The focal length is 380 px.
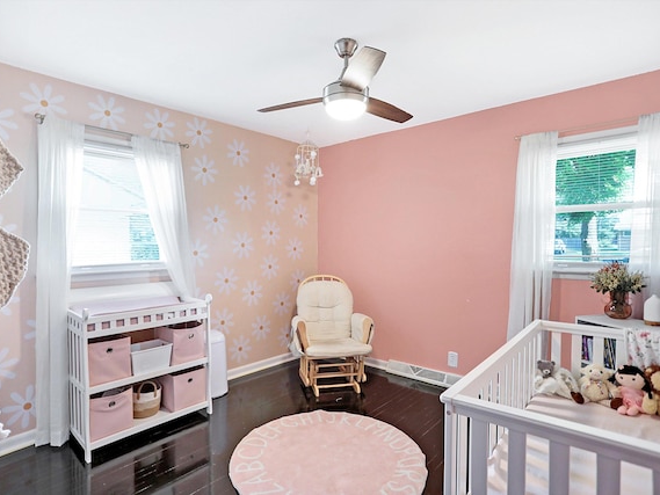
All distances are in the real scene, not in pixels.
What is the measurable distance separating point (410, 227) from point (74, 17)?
281cm

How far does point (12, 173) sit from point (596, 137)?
3.14m

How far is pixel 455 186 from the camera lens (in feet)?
10.8

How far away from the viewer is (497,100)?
2.91m

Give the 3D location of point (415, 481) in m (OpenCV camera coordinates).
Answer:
(0.46, 1.24, 2.04)

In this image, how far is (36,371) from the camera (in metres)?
2.40

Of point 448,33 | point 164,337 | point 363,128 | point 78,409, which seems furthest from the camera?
point 363,128

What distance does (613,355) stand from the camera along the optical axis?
227 cm

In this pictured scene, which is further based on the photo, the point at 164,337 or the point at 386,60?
the point at 164,337

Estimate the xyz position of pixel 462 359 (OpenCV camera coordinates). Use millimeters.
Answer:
(1128, 960, 3282)

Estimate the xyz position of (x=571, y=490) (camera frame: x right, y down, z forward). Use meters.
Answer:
(0.84, 0.85, 1.34)

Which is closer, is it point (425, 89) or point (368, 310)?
point (425, 89)

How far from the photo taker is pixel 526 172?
2842 mm

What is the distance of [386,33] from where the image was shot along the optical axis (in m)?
1.96

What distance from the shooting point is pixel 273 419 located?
2.76 m

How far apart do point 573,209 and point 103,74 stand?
3311 mm

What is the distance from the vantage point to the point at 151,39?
6.60 feet

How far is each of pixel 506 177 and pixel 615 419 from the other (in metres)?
1.80

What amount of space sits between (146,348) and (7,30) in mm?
2053

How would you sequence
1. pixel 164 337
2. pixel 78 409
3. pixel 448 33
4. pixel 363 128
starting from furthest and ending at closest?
pixel 363 128 > pixel 164 337 > pixel 78 409 > pixel 448 33

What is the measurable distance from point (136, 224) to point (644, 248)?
348cm

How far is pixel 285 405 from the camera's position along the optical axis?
9.83 feet

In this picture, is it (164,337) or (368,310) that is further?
(368,310)
